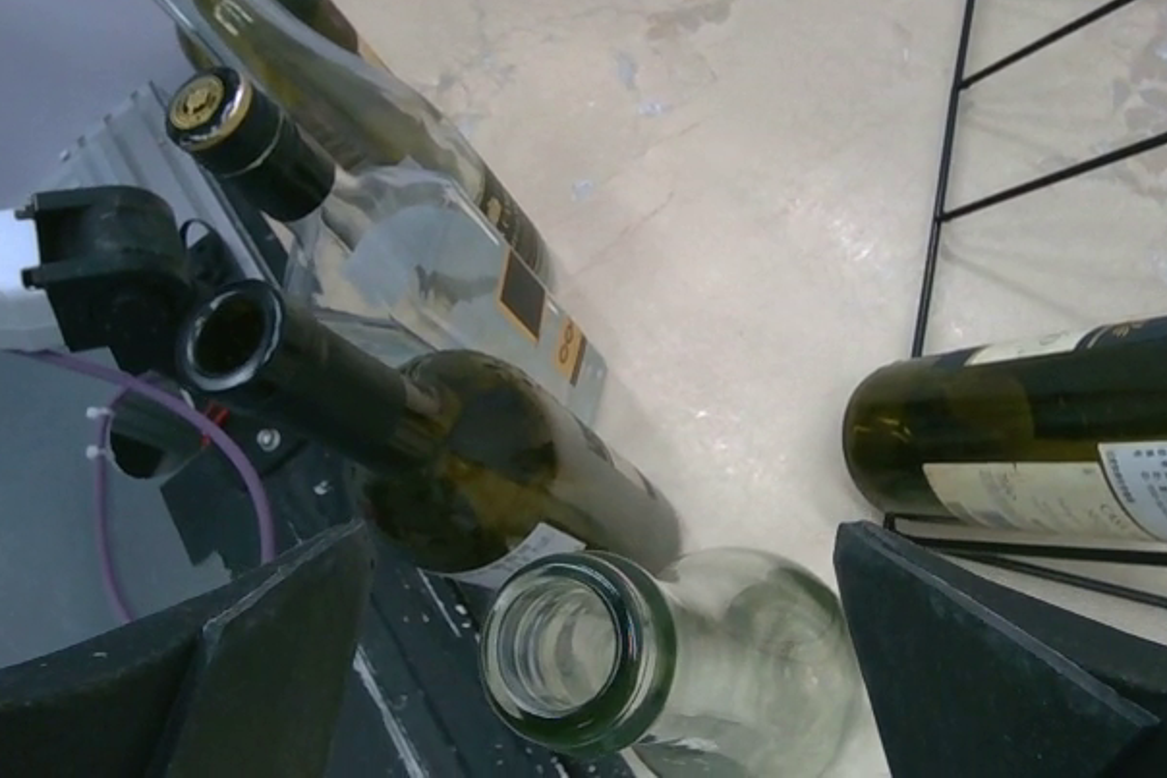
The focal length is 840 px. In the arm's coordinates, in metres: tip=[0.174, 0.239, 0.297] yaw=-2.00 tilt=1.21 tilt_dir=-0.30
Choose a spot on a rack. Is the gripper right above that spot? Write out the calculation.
Rack: at (984, 551)
Where the gripper would land: (792, 655)
Offset right in the image ≈ 0.092 m
Offset up in the image ≈ 0.042 m
Image right, in the arm's axes = (cos(yaw), sin(yaw)) = (cos(-2.00), sin(-2.00)) = (-0.416, -0.909)
Image up, in the arm's axes = (-sin(yaw), cos(yaw)) = (0.909, -0.416)
Move = offset right × image right + offset up × image up = 0.092 × (-0.416, -0.909) + 0.042 × (0.909, -0.416) = (0.000, -0.101) m
New position = tip + move = (0.174, 0.239) + (0.000, -0.101) = (0.174, 0.138) m
Distance to move = √(0.000² + (-0.101)²) = 0.101 m
Lined up (within 0.02 m)? 0.101 ≥ 0.02, so no
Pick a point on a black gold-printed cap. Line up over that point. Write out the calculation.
Black gold-printed cap: at (234, 130)
Where the gripper would land: (792, 655)
Offset right in the image ≈ -0.116 m
Offset up in the image ≈ 0.125 m
Image right, in the arm's axes = (cos(yaw), sin(yaw)) = (cos(-2.00), sin(-2.00)) = (-0.416, -0.909)
Image up, in the arm's axes = (-sin(yaw), cos(yaw)) = (0.909, -0.416)
Move = offset right × image right + offset up × image up = -0.116 × (-0.416, -0.909) + 0.125 × (0.909, -0.416) = (0.162, 0.053) m
New position = tip + move = (0.174, 0.239) + (0.162, 0.053) = (0.336, 0.292) m
Distance to move = √(0.162² + 0.053²) = 0.170 m
Lined up before moving (within 0.02 m)? 0.170 ≥ 0.02, so no
